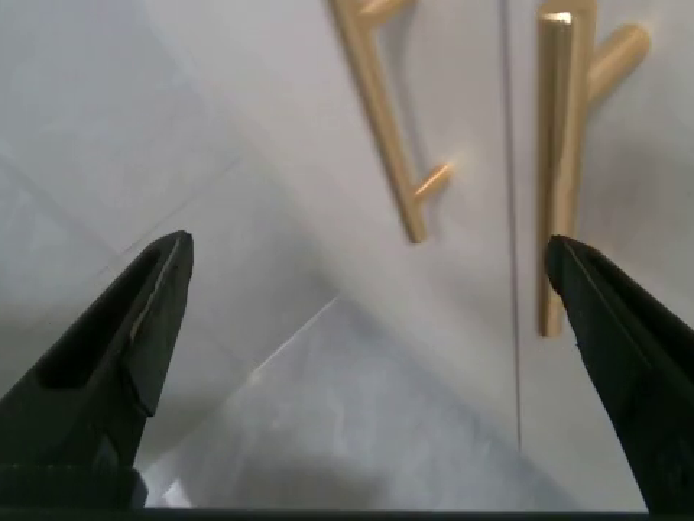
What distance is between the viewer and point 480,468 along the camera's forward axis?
0.68 metres

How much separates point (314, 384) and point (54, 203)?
1.645 ft

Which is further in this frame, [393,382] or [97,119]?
[393,382]

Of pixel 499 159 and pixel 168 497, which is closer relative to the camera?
pixel 499 159

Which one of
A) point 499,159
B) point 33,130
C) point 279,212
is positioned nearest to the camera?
point 499,159

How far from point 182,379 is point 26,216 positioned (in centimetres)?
37.6

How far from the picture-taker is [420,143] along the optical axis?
254mm

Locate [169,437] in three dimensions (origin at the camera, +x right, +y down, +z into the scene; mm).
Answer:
(-313, 312, 827)

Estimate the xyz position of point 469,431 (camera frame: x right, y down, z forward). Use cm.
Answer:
(18.1, 25.5, 70.7)

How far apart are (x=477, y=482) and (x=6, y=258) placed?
66.1 cm

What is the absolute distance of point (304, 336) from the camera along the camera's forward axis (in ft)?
2.92

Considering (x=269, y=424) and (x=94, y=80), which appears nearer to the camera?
(x=94, y=80)

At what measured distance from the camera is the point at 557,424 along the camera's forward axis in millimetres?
412

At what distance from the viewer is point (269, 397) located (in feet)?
2.79

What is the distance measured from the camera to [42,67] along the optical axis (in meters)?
0.44

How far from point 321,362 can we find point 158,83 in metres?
0.53

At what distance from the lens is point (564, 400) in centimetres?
36.3

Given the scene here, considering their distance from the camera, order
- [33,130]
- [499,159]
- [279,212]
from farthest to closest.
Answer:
[279,212], [33,130], [499,159]

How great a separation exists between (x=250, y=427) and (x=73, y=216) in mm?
478

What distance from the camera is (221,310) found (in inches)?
29.20

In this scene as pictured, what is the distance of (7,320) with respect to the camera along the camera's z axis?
1.816 ft

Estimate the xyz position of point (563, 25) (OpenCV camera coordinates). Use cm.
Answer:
(5.1, -5.5, 11.2)
